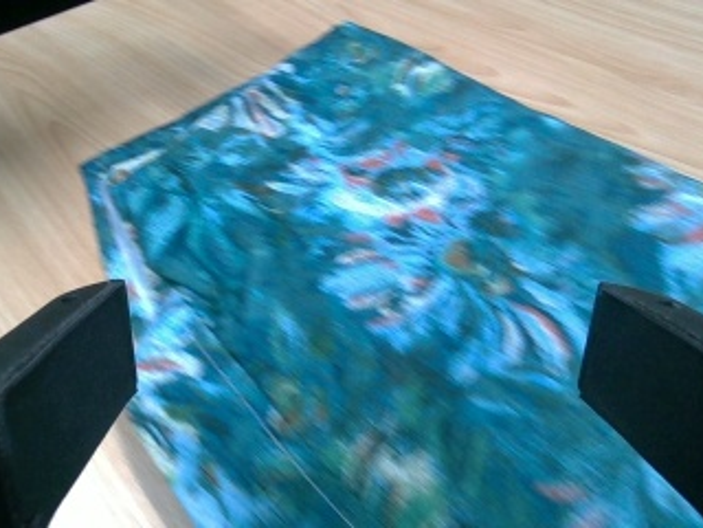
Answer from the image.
range the cloth at (398, 221) to the surface at (313, 269) - 4.6 cm.
nearest to cam (the cloth at (398, 221)|the surface at (543, 115)) - The cloth at (398, 221).
est. distance the surface at (594, 111) to the surface at (543, 115) - 5.5 cm.
true distance the surface at (585, 205) to the surface at (534, 324) - 6.9 cm.
the surface at (372, 498)/the surface at (313, 269) farther from lens - The surface at (313, 269).
depth of the surface at (585, 205) - 21.7 cm.
range to the surface at (592, 150) - 23.4 cm.
